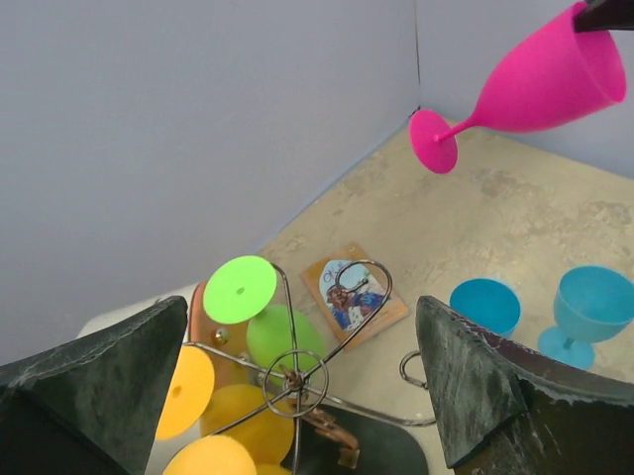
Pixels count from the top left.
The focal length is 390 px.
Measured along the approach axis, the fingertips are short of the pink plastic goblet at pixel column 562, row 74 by 19 cm.
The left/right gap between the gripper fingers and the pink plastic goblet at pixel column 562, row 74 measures 19 cm to the right.
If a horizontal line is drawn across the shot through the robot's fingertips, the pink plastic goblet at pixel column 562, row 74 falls above it.
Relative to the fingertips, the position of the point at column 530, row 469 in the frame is lower.
